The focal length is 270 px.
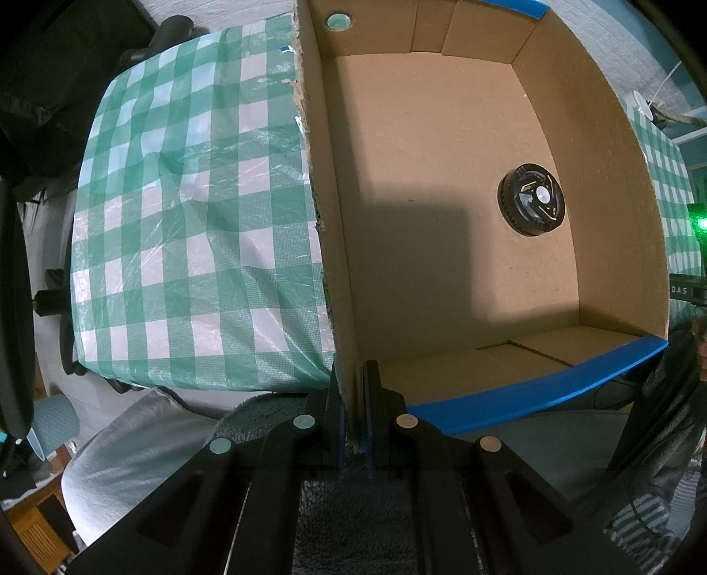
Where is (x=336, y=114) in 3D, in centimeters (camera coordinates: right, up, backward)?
(-1.4, 15.9, -19.7)

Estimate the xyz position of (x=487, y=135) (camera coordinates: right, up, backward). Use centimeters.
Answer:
(12.7, 15.3, -19.8)

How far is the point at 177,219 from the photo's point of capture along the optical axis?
0.208 meters

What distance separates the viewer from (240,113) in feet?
0.665

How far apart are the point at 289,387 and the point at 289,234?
0.124m

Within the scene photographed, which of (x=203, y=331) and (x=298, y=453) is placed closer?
(x=298, y=453)

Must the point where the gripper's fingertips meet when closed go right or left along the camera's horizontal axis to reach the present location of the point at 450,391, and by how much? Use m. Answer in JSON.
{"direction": "right", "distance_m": 0.054}

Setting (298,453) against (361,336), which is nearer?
(298,453)

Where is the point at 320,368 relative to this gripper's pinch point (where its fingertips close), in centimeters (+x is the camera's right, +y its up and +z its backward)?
(-2.4, -2.1, -7.8)

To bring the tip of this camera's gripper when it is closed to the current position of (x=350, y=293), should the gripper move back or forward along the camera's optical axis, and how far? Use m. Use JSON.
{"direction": "forward", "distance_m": 0.058}

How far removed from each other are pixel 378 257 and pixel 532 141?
0.698 feet

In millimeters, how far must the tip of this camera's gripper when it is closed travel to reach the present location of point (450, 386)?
60

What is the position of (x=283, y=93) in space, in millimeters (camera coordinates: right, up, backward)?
(-66, 197, -202)

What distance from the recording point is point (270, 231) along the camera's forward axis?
8.26 inches

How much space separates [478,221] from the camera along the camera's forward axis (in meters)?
0.200

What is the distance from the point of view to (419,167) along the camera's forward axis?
0.653ft

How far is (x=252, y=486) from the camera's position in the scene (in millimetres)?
51

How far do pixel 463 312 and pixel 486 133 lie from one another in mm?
170

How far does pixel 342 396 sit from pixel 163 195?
0.826 feet

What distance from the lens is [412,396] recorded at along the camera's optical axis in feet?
0.458

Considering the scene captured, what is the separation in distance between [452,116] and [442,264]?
14.2cm

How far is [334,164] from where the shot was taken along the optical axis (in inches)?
7.86

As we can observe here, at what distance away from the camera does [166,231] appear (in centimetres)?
20.8

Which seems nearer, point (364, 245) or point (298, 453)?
point (298, 453)

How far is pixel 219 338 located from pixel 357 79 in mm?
267
